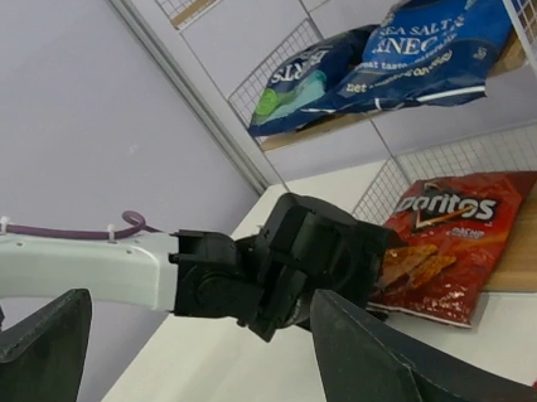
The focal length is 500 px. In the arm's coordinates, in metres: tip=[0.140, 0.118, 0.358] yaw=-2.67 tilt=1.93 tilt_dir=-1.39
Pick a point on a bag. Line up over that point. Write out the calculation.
Bag: pixel (301, 81)
Spot straight below the gripper: below the picture
Gap right in the picture ≈ 0.093 m
Gap up in the picture ≈ 0.390 m
Picture right, in the arm's axes = (cos(yaw), sin(yaw)) = (cos(-2.67), sin(-2.67)) = (-0.891, -0.454)
Picture up, in the arm's axes = (-sin(yaw), cos(yaw)) = (0.454, -0.891)
Move = gap right * picture right + gap up * picture up = 0.093 * (-0.891, -0.454) + 0.390 * (0.454, -0.891) = (0.094, -0.390) m
Target = tip + move = (0.140, 0.118) + (0.094, -0.390) = (0.234, -0.272) m
Distance to move = sqrt(0.094^2 + (-0.390)^2) = 0.401 m
Lined up to begin with (within 0.02 m)? 0.401 >= 0.02, so no
